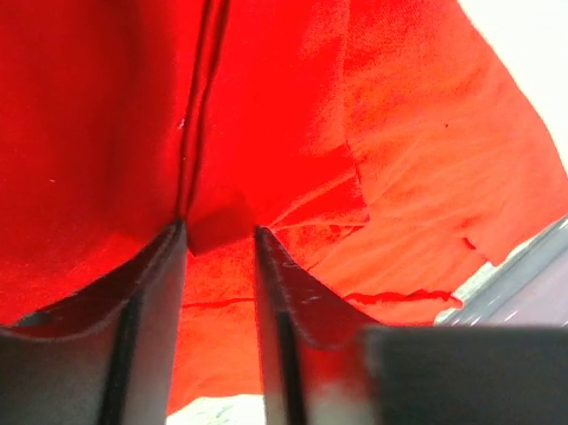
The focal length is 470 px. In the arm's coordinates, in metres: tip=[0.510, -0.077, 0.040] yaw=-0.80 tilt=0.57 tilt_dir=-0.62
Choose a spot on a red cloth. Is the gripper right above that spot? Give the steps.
Red cloth: at (93, 69)
Spot straight below the gripper: (203, 213)
Offset right in the image ≈ -0.023 m
Offset up in the image ≈ 0.058 m
Image right, in the arm's axes = (cos(yaw), sin(yaw)) = (cos(-0.80), sin(-0.80)) = (0.697, -0.717)
Image up, in the arm's axes = (-sin(yaw), cos(yaw)) = (0.717, 0.697)
Move = offset right × image right + offset up × image up = -0.023 × (0.697, -0.717) + 0.058 × (0.717, 0.697) = (0.026, 0.057) m
New position = tip + move = (0.510, -0.077) + (0.026, 0.057) = (0.536, -0.020) m
Distance to move = √(0.026² + 0.057²) = 0.063 m
Lined up (within 0.02 m)? 0.063 ≥ 0.02, so no
